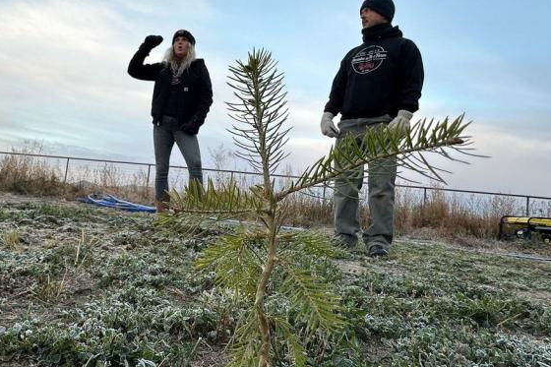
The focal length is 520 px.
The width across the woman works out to 50 cm.
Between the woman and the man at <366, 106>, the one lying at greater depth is the woman.
